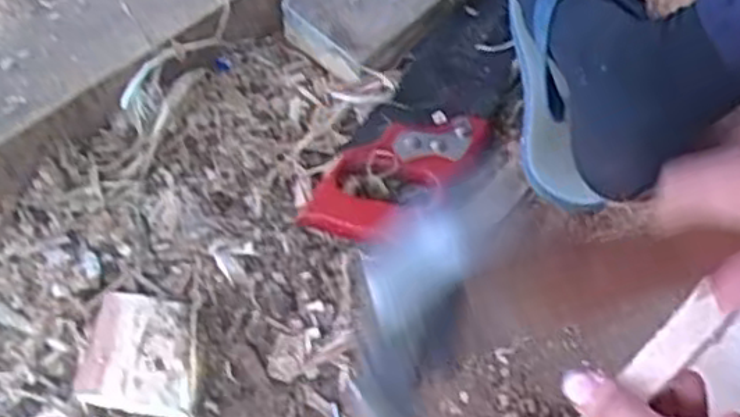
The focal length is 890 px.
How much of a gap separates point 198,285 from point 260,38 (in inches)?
9.53

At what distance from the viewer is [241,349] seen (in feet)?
1.96

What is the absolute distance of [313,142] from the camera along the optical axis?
0.70 metres

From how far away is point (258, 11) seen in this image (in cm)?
74.8

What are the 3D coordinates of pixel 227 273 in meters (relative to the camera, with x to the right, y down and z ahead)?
(-0.102, 0.046, 0.630)

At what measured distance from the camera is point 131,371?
0.59m

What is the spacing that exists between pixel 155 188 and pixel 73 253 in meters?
0.08

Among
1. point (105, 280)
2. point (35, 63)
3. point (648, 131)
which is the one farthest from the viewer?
point (35, 63)

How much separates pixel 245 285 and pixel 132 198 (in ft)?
0.41

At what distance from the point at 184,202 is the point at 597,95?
0.31m

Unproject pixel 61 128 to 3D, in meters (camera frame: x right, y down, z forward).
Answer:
(-0.239, -0.062, 0.685)

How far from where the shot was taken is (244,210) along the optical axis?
2.181 feet

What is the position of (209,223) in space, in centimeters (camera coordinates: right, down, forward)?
(-11.8, 1.1, 64.8)

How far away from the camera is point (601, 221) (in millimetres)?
611

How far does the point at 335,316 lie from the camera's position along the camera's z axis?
0.61 metres

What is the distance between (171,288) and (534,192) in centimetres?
27.3

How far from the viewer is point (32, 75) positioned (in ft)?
2.29

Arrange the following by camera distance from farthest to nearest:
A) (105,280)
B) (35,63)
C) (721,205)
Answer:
(35,63) → (105,280) → (721,205)

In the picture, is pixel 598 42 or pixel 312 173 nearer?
pixel 598 42

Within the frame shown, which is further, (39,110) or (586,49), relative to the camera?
(39,110)

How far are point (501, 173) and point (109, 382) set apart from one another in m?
0.32

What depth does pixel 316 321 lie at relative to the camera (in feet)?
1.99
